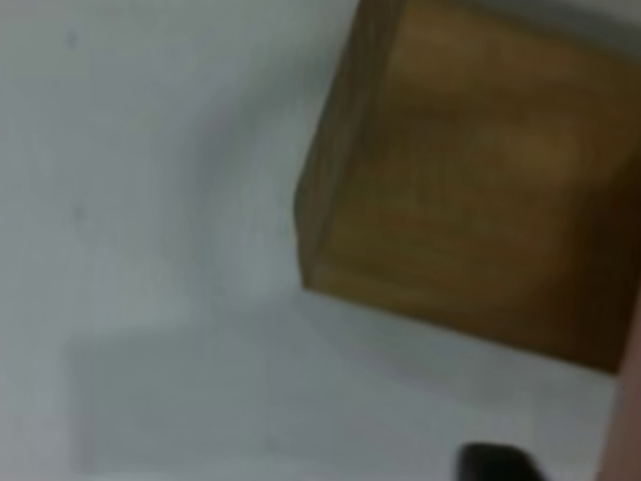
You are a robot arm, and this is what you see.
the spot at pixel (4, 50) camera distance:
13 cm
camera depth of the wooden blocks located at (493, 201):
10 cm
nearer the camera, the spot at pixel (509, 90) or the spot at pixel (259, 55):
the spot at pixel (509, 90)
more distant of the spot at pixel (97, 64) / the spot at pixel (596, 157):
the spot at pixel (97, 64)
